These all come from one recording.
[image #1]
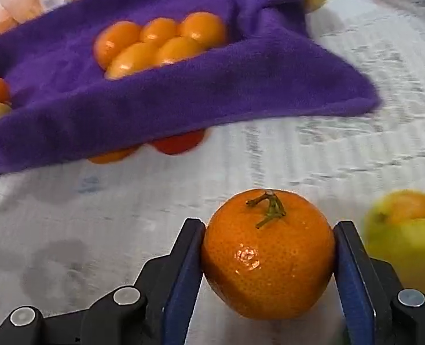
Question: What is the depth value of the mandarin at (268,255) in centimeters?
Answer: around 9.5 cm

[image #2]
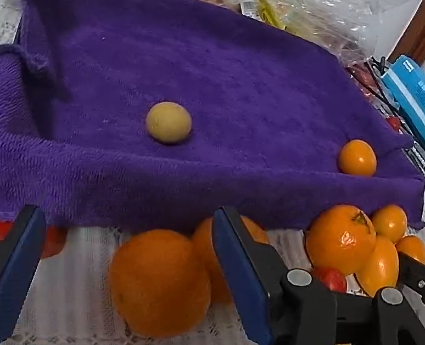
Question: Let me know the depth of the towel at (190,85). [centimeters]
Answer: around 24.9 cm

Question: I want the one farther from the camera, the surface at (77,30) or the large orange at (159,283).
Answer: the surface at (77,30)

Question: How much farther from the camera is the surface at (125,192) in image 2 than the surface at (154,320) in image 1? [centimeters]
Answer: 6.0 cm

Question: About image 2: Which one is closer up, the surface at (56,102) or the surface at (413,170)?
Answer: the surface at (56,102)

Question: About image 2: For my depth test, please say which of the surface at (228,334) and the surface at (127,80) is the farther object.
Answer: the surface at (127,80)

